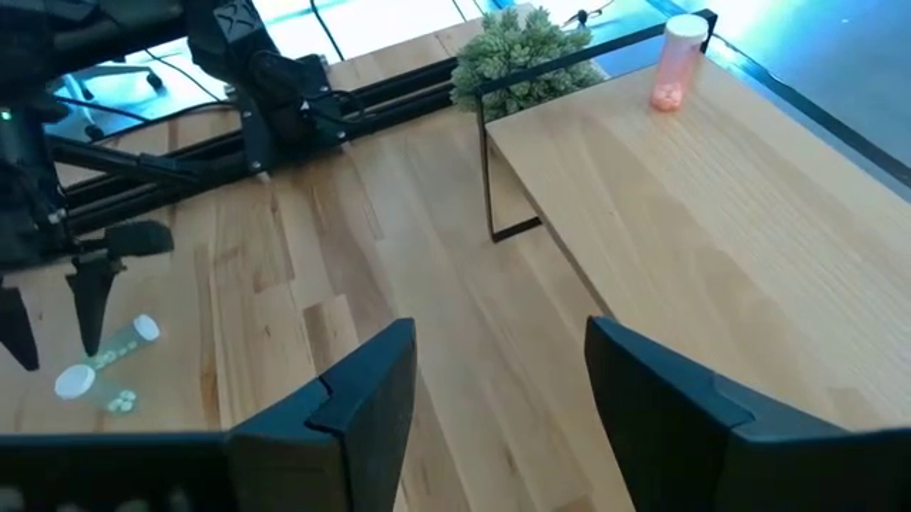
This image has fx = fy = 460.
Given the gripper's current pointing direction, how far ahead of the fingertips is the pink bottle? -> 23.9 cm
Say how the jaws should travel, in their own frame, to arrive at the round white cap at pixel 74,383. -> 32.0 cm to the left, 16.5 cm down, 20.6 cm forward
Calculate the tool-frame translation, excluding approach, that aligns the gripper with the pink bottle. -> 13.6 cm to the right, 9.1 cm up
